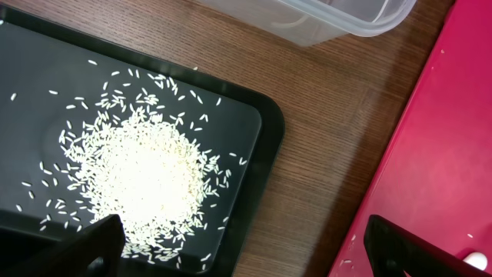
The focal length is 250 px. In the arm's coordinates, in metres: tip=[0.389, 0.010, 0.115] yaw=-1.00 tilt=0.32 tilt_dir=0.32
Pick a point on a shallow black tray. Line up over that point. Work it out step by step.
Shallow black tray: at (14, 222)
Going straight down, the gripper lands at: (233, 157)
Error right in the image: about -0.187 m
Error up in the image: about -0.055 m
Image right, in the arm's axes = (cos(yaw), sin(yaw)) = (cos(-1.00), sin(-1.00)) = (0.540, -0.841)
Image up, in the arm's axes = (-sin(yaw), cos(yaw)) = (0.841, 0.540)
Move = error right * image right + error up * image up = -0.187 * (0.540, -0.841) + (-0.055) * (0.841, 0.540) = (-0.147, 0.128) m
Goal = tip + move = (0.389, 0.010) + (-0.147, 0.128) = (0.242, 0.138) m
Distance to move = sqrt((-0.147)^2 + 0.128^2) = 0.195 m
Lined up before the move (within 0.02 m)? 0.195 >= 0.02, so no
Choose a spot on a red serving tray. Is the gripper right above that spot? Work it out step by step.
Red serving tray: at (429, 192)
Going straight down, the gripper lands at: (233, 157)
Error right in the image: about 0.191 m
Error up in the image: about -0.039 m
Image right, in the arm's axes = (cos(yaw), sin(yaw)) = (cos(-1.00), sin(-1.00)) = (0.540, -0.841)
Image up, in the arm's axes = (-sin(yaw), cos(yaw)) = (0.841, 0.540)
Move = error right * image right + error up * image up = 0.191 * (0.540, -0.841) + (-0.039) * (0.841, 0.540) = (0.070, -0.182) m
Goal = tip + move = (0.389, 0.010) + (0.070, -0.182) = (0.459, -0.172) m
Distance to move = sqrt(0.070^2 + (-0.182)^2) = 0.195 m
Lined up (within 0.02 m)? 0.195 >= 0.02, so no
